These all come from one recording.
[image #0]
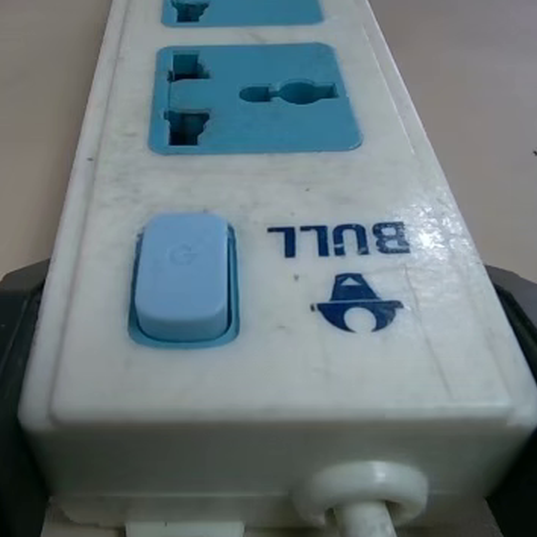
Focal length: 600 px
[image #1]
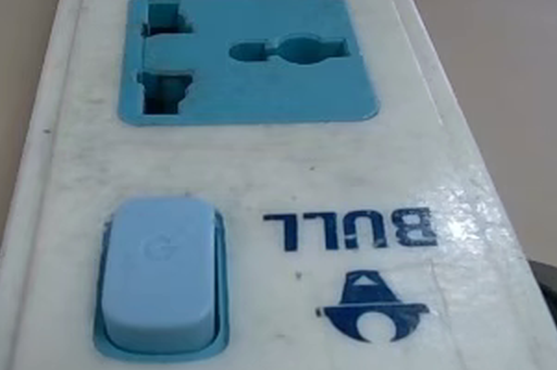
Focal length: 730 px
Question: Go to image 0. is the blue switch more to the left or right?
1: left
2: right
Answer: 1

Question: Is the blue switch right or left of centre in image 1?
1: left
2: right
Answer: 1

